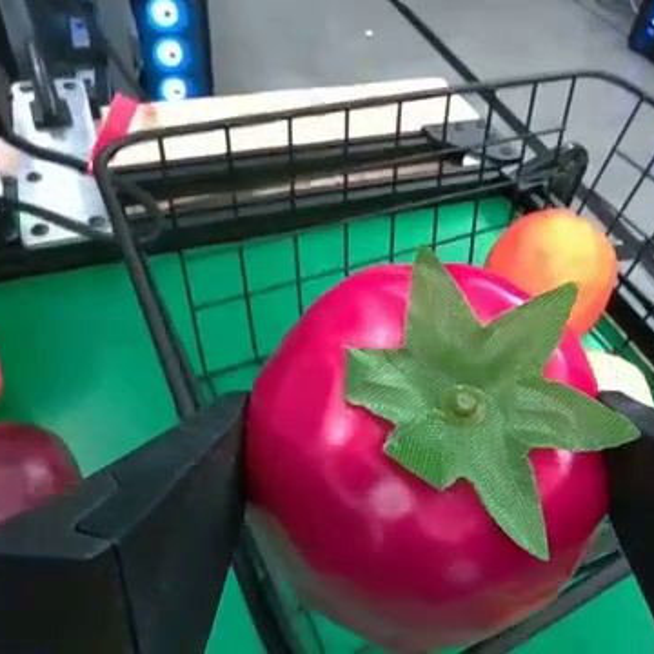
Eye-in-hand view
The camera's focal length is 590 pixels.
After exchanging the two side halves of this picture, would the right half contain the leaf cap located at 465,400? No.
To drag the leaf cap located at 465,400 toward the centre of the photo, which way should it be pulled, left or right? Left.
